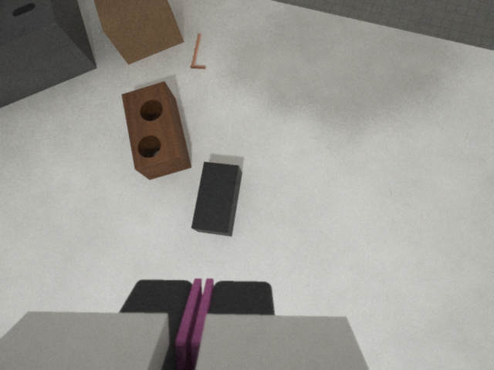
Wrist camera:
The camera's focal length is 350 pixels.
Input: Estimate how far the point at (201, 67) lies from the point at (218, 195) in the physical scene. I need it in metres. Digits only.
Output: 0.164
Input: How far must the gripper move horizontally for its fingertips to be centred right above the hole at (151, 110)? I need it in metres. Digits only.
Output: 0.216
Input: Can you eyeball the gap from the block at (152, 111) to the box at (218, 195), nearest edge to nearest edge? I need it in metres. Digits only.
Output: 0.020
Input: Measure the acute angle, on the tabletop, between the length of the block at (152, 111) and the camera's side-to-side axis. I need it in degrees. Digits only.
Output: 75
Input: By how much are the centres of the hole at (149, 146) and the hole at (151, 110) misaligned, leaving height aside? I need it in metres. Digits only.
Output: 0.040
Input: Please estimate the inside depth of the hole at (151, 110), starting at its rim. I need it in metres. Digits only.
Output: 0.030
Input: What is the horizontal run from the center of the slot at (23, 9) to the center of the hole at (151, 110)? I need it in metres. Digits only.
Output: 0.166
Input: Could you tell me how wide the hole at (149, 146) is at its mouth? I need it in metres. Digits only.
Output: 0.024
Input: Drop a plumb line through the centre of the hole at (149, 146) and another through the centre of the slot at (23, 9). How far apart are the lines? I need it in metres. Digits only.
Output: 0.194
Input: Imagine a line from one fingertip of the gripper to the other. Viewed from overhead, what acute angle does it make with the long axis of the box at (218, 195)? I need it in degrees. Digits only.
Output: 82
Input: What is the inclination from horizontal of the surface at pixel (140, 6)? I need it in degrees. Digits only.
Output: 0
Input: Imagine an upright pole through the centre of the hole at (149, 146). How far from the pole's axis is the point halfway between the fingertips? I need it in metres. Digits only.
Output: 0.183
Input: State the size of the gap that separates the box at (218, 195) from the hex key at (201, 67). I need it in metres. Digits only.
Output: 0.123
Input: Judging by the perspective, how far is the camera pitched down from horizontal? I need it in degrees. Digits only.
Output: 73
